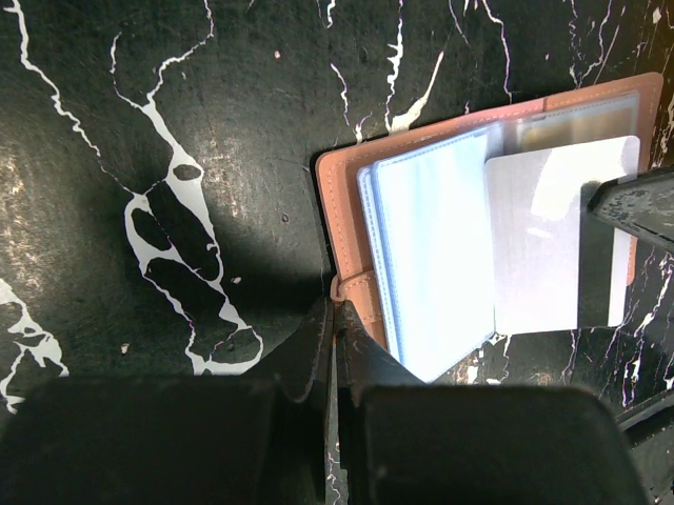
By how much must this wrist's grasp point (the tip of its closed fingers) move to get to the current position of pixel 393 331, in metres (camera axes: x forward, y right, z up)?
(0.006, 0.023, -0.009)

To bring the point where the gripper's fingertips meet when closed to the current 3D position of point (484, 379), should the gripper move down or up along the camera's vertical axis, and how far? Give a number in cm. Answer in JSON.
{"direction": "down", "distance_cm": 4.5}

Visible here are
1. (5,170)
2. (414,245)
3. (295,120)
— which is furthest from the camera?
(414,245)

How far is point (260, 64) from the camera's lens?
0.119 meters

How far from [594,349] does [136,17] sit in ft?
0.945

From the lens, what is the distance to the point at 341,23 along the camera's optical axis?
12.7cm

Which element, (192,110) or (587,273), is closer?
(192,110)

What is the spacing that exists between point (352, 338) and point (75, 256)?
79mm

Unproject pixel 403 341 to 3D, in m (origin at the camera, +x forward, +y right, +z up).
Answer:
(0.158, 0.025, -0.033)

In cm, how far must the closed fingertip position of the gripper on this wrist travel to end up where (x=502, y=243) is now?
7.7

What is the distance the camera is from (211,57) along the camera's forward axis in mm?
113

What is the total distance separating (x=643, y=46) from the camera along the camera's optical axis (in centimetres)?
19.5

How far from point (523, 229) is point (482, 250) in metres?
0.018

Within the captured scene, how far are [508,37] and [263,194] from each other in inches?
4.47

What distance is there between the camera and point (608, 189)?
15.3 cm

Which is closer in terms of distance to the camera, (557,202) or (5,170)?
(5,170)

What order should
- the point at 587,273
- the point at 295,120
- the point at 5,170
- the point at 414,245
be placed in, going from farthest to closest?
the point at 587,273 > the point at 414,245 > the point at 295,120 > the point at 5,170

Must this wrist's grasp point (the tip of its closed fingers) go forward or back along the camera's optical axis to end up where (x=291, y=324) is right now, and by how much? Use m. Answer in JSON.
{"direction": "back", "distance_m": 0.034}

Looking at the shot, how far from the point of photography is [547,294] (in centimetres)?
17.7

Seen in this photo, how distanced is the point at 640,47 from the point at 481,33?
102mm

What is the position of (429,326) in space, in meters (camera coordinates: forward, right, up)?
(0.163, 0.036, -0.028)

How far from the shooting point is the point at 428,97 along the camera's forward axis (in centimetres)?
14.8

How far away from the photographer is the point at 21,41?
94mm

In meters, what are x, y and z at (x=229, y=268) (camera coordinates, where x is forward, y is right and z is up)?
(0.133, -0.035, -0.004)

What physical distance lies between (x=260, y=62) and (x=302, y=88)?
0.015 meters

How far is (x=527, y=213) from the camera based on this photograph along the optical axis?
16.3 centimetres

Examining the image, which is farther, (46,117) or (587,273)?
(587,273)
